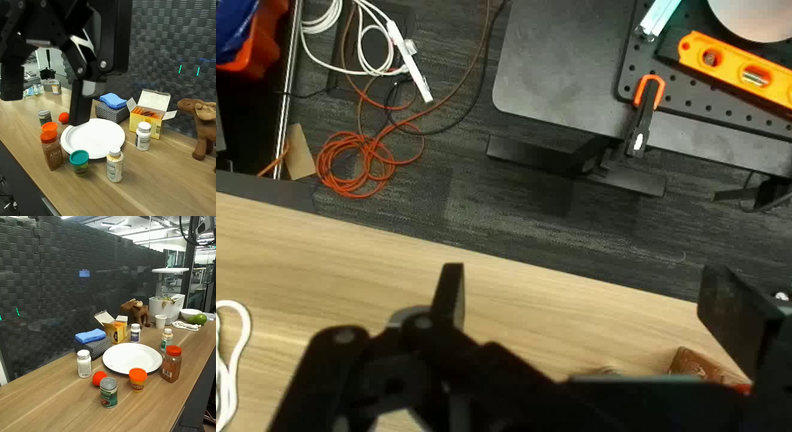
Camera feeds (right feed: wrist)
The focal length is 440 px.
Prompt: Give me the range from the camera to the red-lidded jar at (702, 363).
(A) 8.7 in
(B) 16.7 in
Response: B

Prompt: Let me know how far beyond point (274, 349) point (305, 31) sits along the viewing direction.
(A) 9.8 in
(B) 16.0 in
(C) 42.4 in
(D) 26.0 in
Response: C

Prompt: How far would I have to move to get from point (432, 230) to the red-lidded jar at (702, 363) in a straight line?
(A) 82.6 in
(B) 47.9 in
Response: B

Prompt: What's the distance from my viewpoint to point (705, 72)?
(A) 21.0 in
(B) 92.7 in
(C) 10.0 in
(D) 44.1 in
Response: A

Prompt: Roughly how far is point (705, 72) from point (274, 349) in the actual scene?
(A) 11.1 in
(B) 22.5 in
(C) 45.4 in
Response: B

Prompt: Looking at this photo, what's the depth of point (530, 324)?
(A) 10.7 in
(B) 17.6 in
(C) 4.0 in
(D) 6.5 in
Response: B

